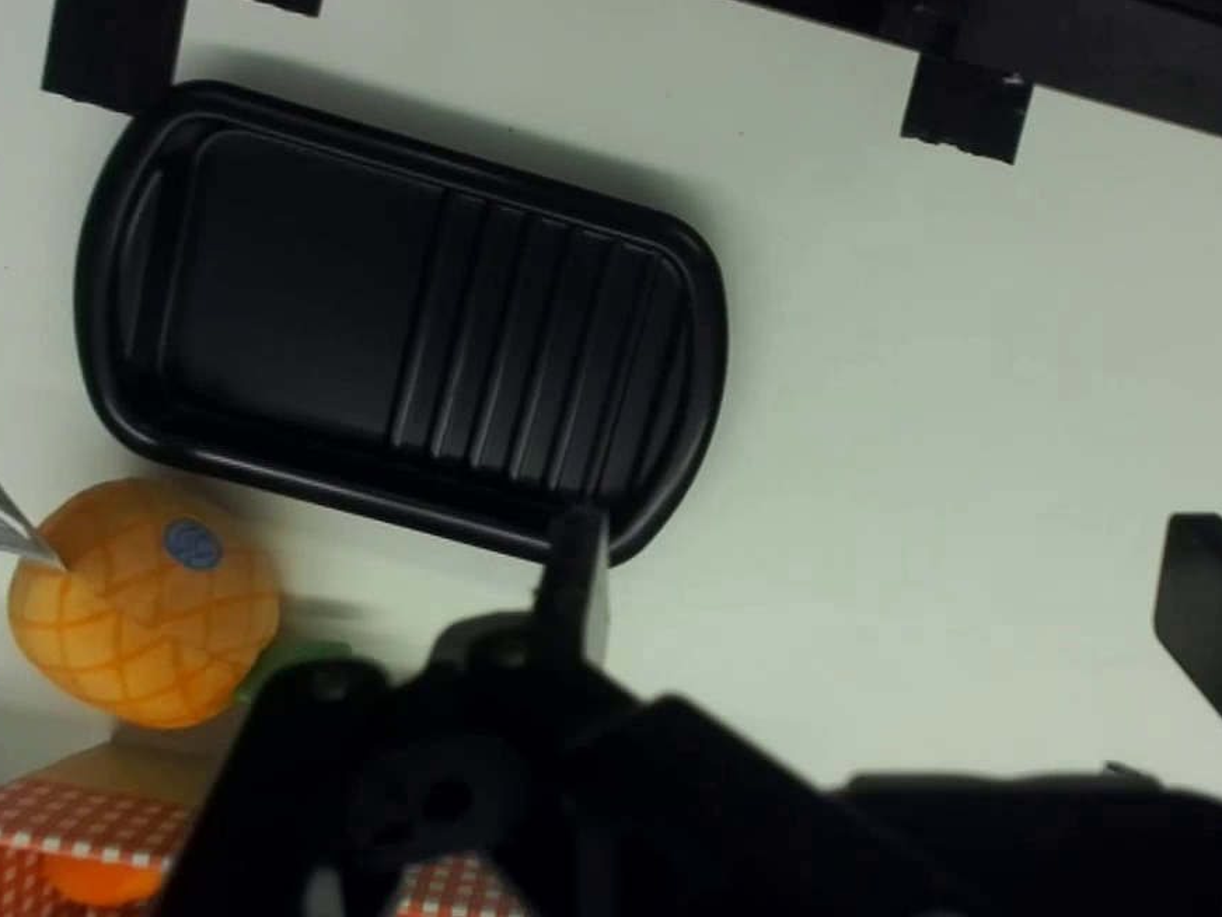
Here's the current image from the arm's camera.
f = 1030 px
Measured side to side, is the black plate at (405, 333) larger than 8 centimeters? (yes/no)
yes
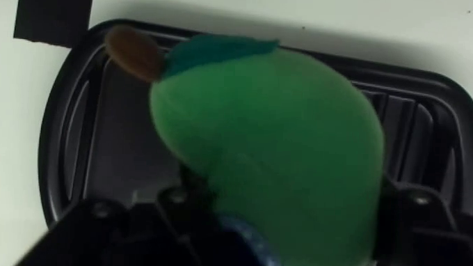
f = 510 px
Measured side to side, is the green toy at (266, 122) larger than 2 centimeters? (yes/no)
yes
